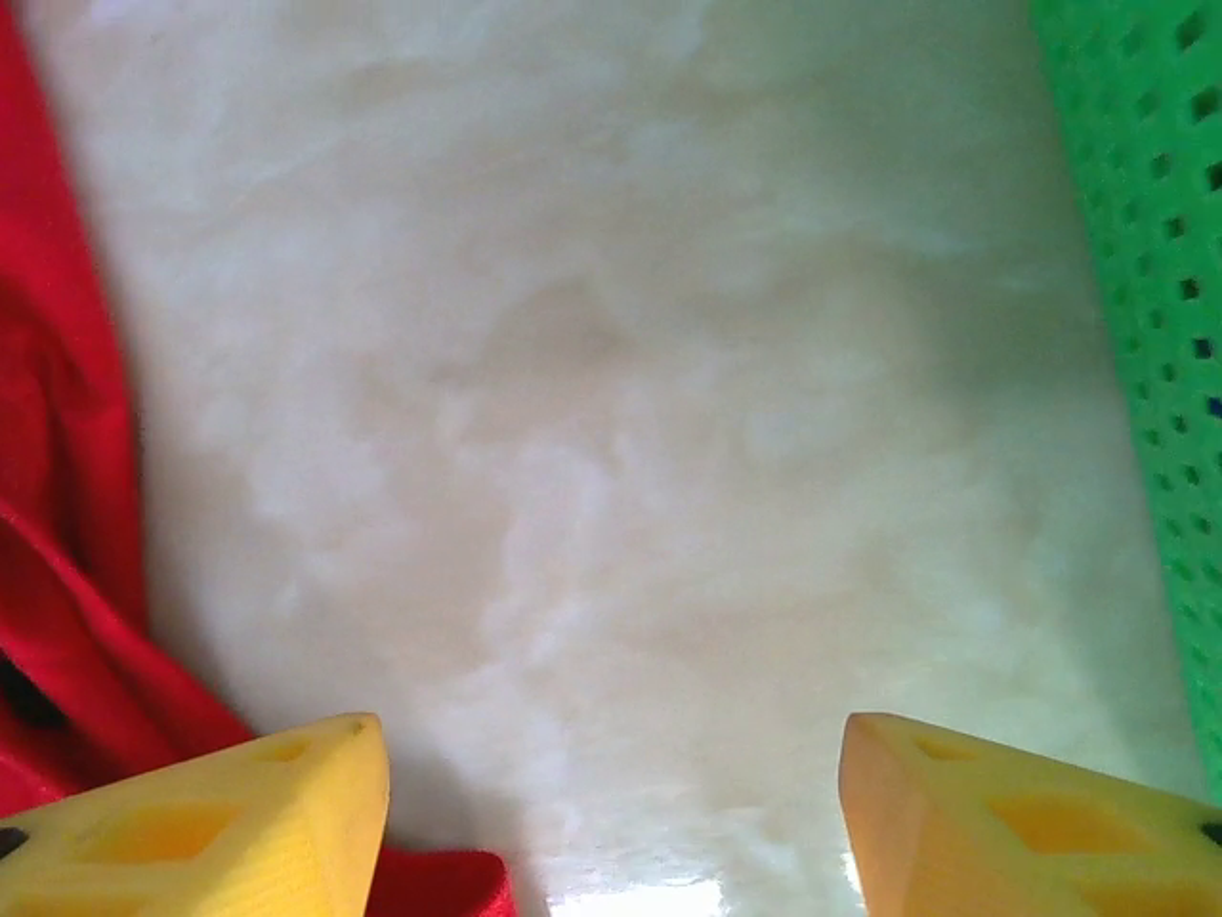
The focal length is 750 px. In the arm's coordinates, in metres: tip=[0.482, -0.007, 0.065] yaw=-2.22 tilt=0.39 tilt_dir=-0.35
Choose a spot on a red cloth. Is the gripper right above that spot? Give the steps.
Red cloth: at (100, 707)
Spot straight below the gripper: (647, 626)
Error right in the image ≈ -0.107 m
Error up in the image ≈ -0.016 m
Image right, in the arm's axes = (cos(yaw), sin(yaw)) = (cos(-2.22), sin(-2.22)) = (-0.605, -0.797)
Image up, in the arm's axes = (-sin(yaw), cos(yaw)) = (0.797, -0.605)
Move = error right × image right + error up × image up = -0.107 × (-0.605, -0.797) + (-0.016) × (0.797, -0.605) = (0.052, 0.095) m
Goal = tip + move = (0.482, -0.007) + (0.052, 0.095) = (0.534, 0.088) m
Length of the move = √(0.052² + 0.095²) = 0.108 m
Lined up (within 0.02 m)? 0.108 ≥ 0.02, so no
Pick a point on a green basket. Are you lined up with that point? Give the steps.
Green basket: at (1114, 90)
Spot straight below the gripper: (647, 626)
Error right in the image ≈ 0.071 m
Error up in the image ≈ 0.088 m
Image right, in the arm's axes = (cos(yaw), sin(yaw)) = (cos(-2.22), sin(-2.22)) = (-0.605, -0.797)
Image up, in the arm's axes = (-sin(yaw), cos(yaw)) = (0.797, -0.605)
Move = error right × image right + error up × image up = 0.071 × (-0.605, -0.797) + 0.088 × (0.797, -0.605) = (0.027, -0.110) m
Goal = tip + move = (0.482, -0.007) + (0.027, -0.110) = (0.509, -0.117) m
Length of the move = √(0.027² + (-0.110)²) = 0.113 m
Lined up (within 0.02 m)? 0.113 ≥ 0.02, so no
